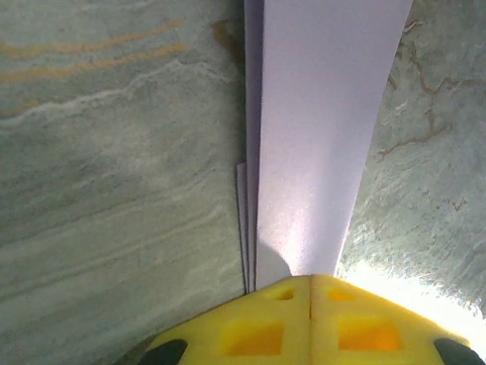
Operator: Is the folded paper at (317, 89) less than 6cm away from the gripper tips or not? (Y/N)
Robot: Y
